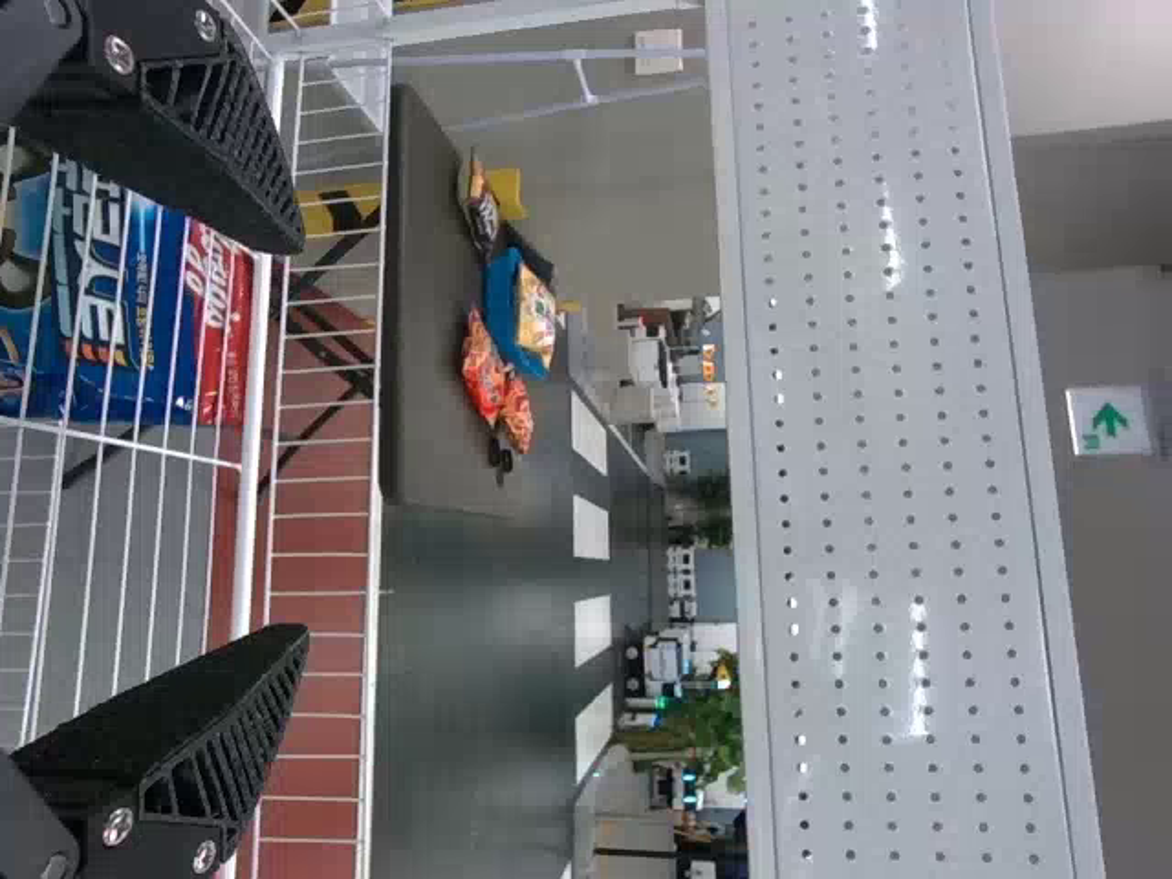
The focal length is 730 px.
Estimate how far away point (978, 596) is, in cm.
42.0
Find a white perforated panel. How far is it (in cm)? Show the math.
Location: (878, 440)
Opposite edges: (730, 449), (1048, 431)
Size in pixels = √((1048 - 730)² + (449 - 431)²) = 319 px
Real size ≈ 19.0 cm
Depth = focal length · real size / size in pixels = 730 · 19.0 / 319 = 43.5 cm
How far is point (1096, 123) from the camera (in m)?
1.541
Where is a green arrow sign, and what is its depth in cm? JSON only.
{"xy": [1108, 420], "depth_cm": 230.0}
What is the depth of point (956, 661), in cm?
41.6
